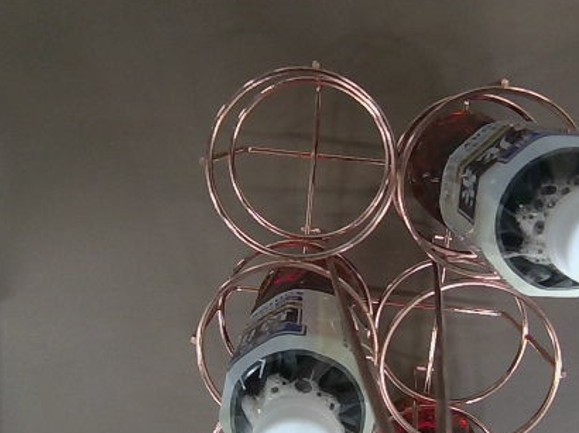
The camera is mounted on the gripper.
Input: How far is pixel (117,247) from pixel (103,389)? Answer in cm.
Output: 10.3 cm
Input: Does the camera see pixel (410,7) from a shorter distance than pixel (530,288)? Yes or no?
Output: no
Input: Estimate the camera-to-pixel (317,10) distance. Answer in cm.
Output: 42.5 cm
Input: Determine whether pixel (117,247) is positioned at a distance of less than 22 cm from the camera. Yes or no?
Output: no
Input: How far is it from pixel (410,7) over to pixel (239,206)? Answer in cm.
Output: 16.6 cm
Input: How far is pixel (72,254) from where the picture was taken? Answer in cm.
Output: 46.6 cm
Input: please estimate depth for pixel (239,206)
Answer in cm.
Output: 44.2 cm
